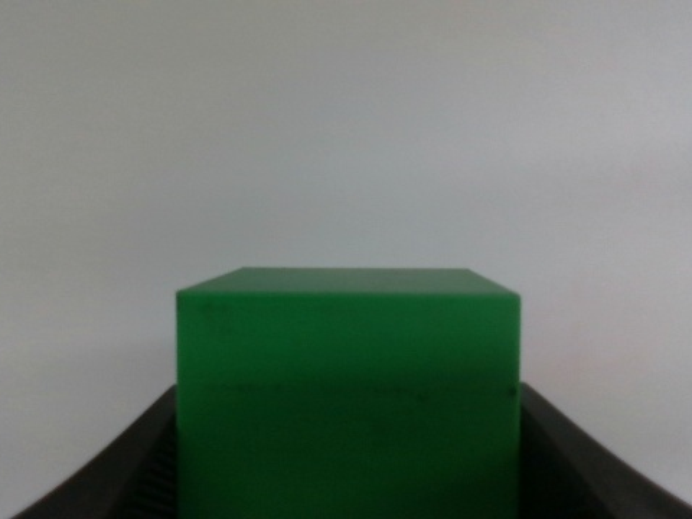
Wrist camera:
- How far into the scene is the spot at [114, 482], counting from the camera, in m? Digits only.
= 0.082
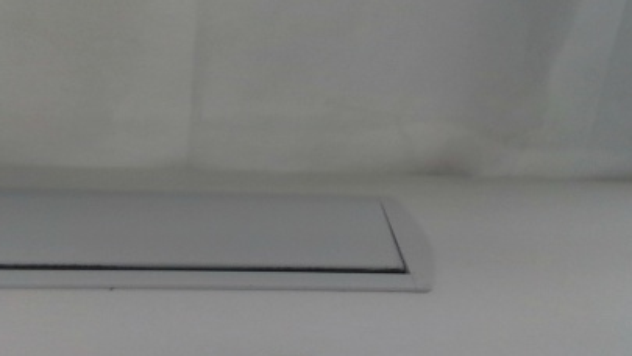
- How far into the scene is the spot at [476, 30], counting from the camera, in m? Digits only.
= 0.521
